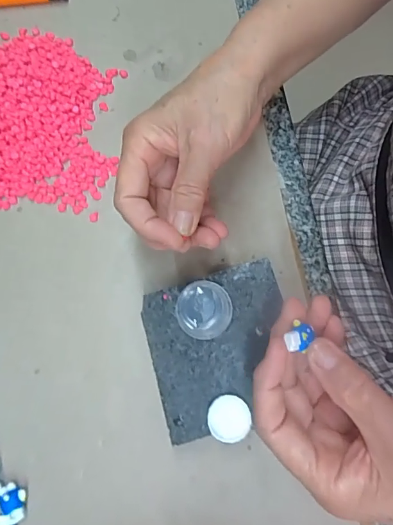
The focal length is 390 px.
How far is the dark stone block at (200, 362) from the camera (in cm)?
27.5
